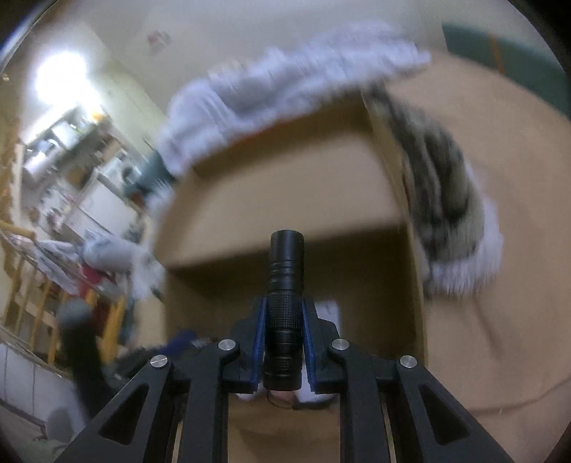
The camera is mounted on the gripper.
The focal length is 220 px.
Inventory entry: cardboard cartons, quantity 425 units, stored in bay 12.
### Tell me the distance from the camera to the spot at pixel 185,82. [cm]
124.1

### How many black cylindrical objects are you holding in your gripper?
I am holding one black cylindrical object.

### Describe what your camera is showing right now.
My gripper is holding a black, flashlight-like cylinder upright above an open brown box on a tan surface, with fabric beside the box and a blurry, cluttered room behind it.

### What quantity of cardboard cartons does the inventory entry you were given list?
The entry lists 425 units of cardboard cartons.

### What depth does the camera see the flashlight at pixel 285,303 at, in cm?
10.5

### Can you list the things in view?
I can see a black cylinder that looks like a flashlight, my blue and black gripper fingers, an open cardboard box with some white items inside, bunched-up pale fabric, a grey fuzzy item and a cluttered background with a bright light.

